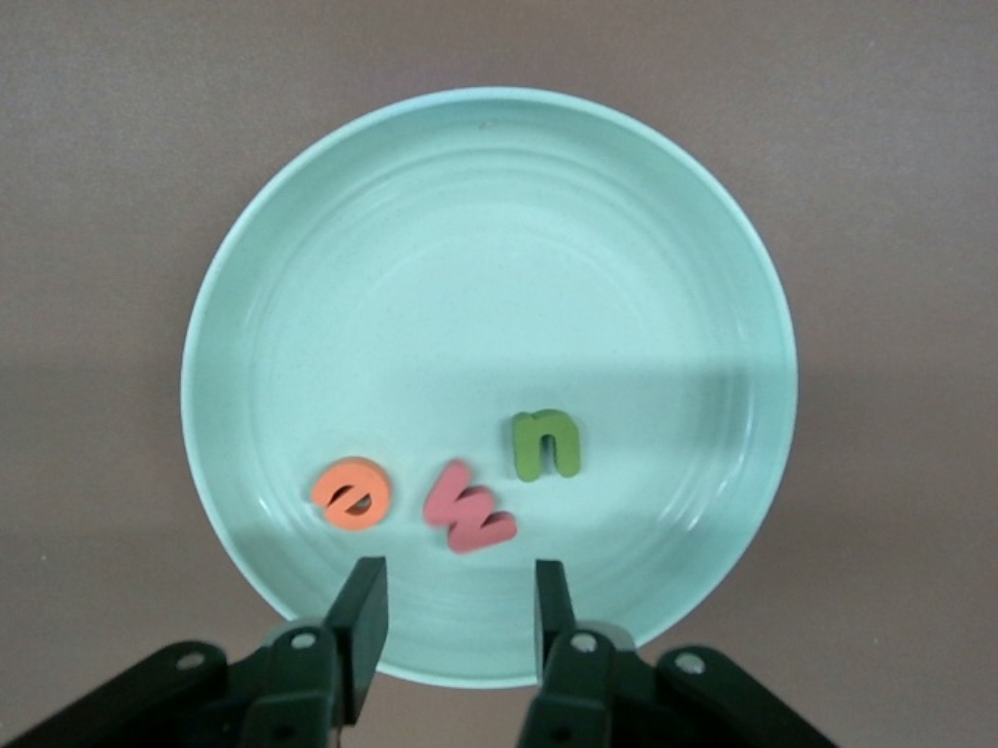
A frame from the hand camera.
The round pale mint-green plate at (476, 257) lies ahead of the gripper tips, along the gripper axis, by 5 cm.
